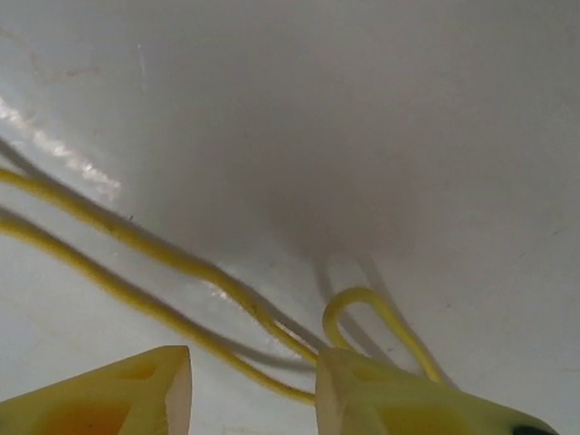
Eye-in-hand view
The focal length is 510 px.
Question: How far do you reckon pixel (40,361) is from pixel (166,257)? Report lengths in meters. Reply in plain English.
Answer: The Euclidean distance from pixel (40,361) to pixel (166,257) measures 0.041 meters.

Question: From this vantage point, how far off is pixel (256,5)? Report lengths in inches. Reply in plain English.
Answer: Pixel (256,5) sits 3.7 inches from the camera.

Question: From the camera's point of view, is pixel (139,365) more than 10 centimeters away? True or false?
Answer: False.

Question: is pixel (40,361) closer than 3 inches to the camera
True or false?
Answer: False.

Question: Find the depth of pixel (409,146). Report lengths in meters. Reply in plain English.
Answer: The camera is separated from pixel (409,146) by 0.108 meters.

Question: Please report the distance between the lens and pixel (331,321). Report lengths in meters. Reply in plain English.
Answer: In this image, the depth of pixel (331,321) is roughly 0.122 meters.

